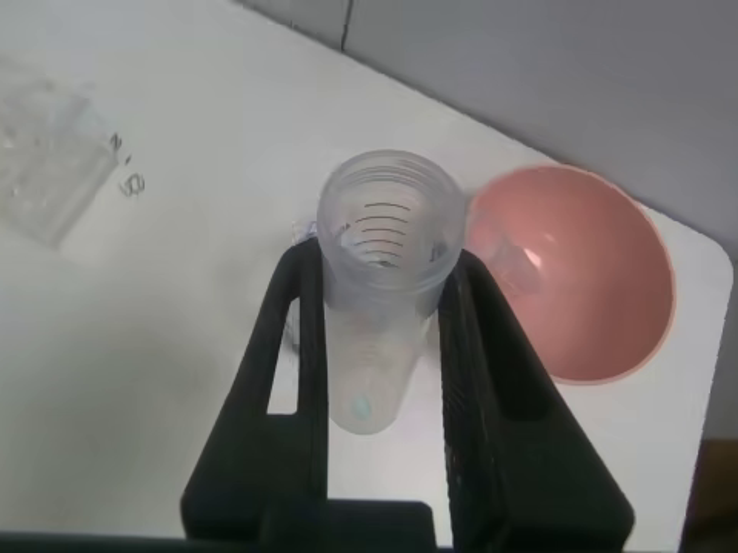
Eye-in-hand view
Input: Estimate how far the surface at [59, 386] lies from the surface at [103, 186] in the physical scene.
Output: Looks like 146 millimeters.
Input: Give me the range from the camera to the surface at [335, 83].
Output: 424 millimeters or so.
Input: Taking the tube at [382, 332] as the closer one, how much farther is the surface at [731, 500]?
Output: It's 1105 millimeters deeper.
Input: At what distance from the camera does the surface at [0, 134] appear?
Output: Estimated at 346 millimeters.
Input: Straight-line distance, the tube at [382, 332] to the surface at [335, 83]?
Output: roughly 351 millimeters
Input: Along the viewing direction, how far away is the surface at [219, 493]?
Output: 68 millimeters from the camera.
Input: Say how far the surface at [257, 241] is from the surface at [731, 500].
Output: ~1393 millimeters
